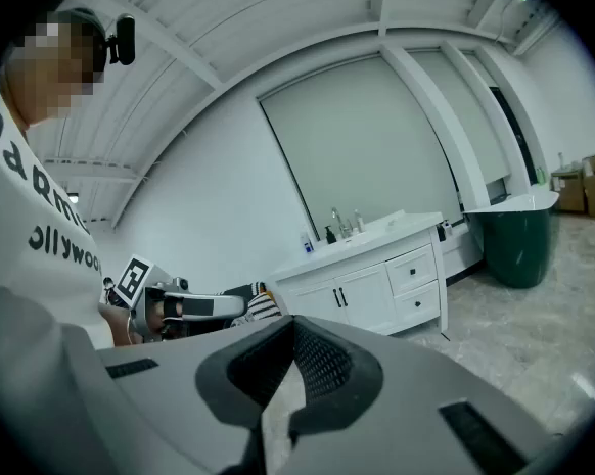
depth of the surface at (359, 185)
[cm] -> Approx. 132 centimetres
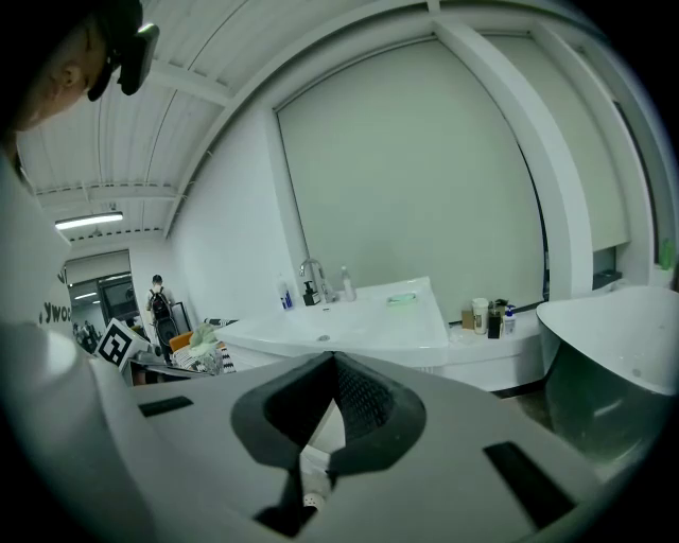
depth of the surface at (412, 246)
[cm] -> Approx. 86 centimetres
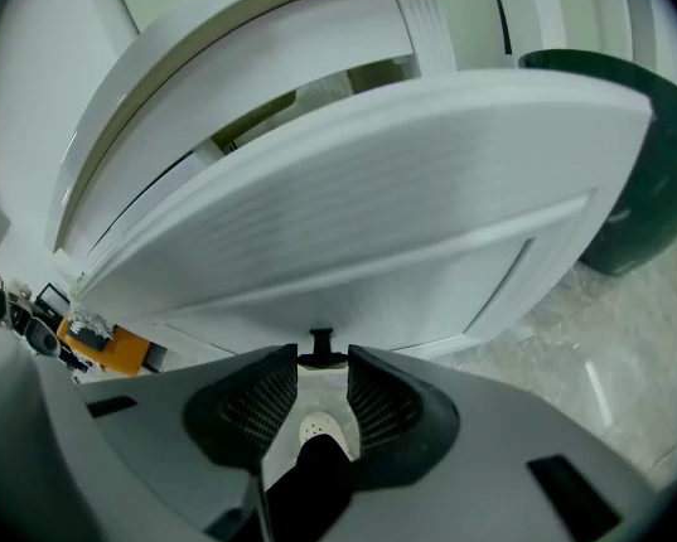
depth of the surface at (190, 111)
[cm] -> Approx. 14 centimetres
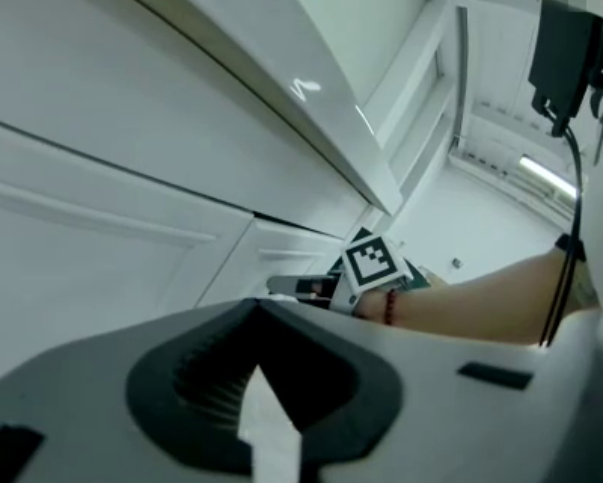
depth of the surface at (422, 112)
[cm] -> Approx. 206 centimetres
